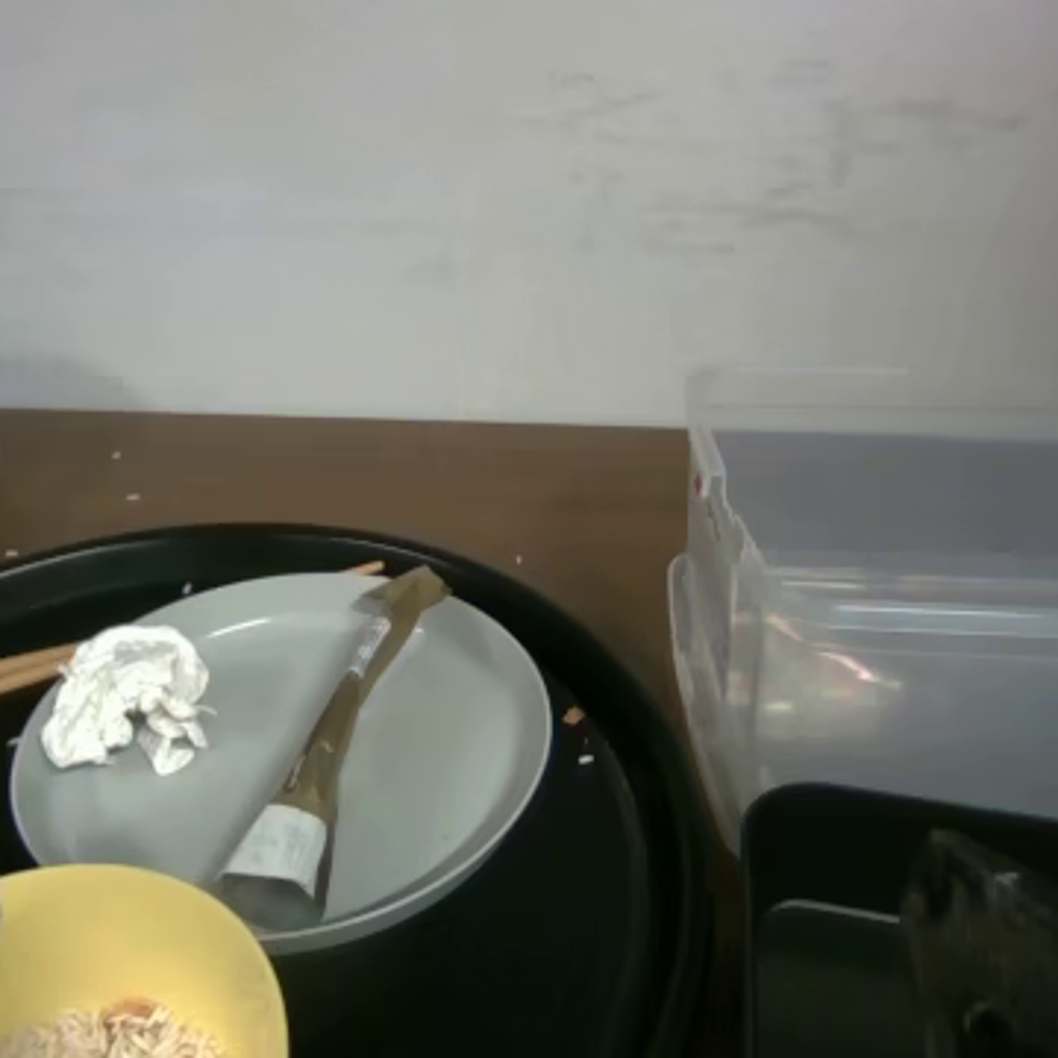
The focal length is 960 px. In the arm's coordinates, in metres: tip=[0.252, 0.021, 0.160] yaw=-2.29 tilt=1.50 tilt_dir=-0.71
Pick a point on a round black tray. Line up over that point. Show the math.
Round black tray: pixel (548, 965)
Going straight down, the gripper lands: below the picture
Offset right in the picture ~ 0.025 m
Offset up in the picture ~ 0.112 m
Picture right, in the arm's axes = (cos(yaw), sin(yaw)) = (cos(-2.29), sin(-2.29)) = (-0.659, -0.752)
Picture up, in the arm's axes = (-sin(yaw), cos(yaw)) = (0.752, -0.659)
Move = offset right * picture right + offset up * picture up = 0.025 * (-0.659, -0.752) + 0.112 * (0.752, -0.659) = (0.068, -0.093) m
New position = tip + move = (0.252, 0.021) + (0.068, -0.093) = (0.320, -0.072) m
Distance to move = sqrt(0.068**2 + (-0.093)**2) = 0.115 m
Lined up already (within 0.02 m)? 0.115 >= 0.02, so no
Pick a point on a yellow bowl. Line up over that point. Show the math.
Yellow bowl: pixel (116, 936)
Going straight down, the gripper lands: below the picture
Offset right in the picture ~ -0.091 m
Offset up in the picture ~ 0.100 m
Picture right, in the arm's axes = (cos(yaw), sin(yaw)) = (cos(-2.29), sin(-2.29)) = (-0.659, -0.752)
Picture up, in the arm's axes = (-sin(yaw), cos(yaw)) = (0.752, -0.659)
Move = offset right * picture right + offset up * picture up = -0.091 * (-0.659, -0.752) + 0.100 * (0.752, -0.659) = (0.135, 0.003) m
New position = tip + move = (0.252, 0.021) + (0.135, 0.003) = (0.387, 0.024) m
Distance to move = sqrt(0.135**2 + 0.003**2) = 0.135 m
Lined up already (within 0.02 m)? 0.135 >= 0.02, so no
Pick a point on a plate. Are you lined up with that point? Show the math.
Plate: pixel (448, 753)
Going straight down, the gripper lands: below the picture
Offset right in the picture ~ -0.005 m
Offset up in the picture ~ 0.198 m
Picture right, in the arm's axes = (cos(yaw), sin(yaw)) = (cos(-2.29), sin(-2.29)) = (-0.659, -0.752)
Picture up, in the arm's axes = (-sin(yaw), cos(yaw)) = (0.752, -0.659)
Move = offset right * picture right + offset up * picture up = -0.005 * (-0.659, -0.752) + 0.198 * (0.752, -0.659) = (0.152, -0.127) m
New position = tip + move = (0.252, 0.021) + (0.152, -0.127) = (0.404, -0.106) m
Distance to move = sqrt(0.152**2 + (-0.127)**2) = 0.198 m
Lined up (within 0.02 m)? 0.198 >= 0.02, so no
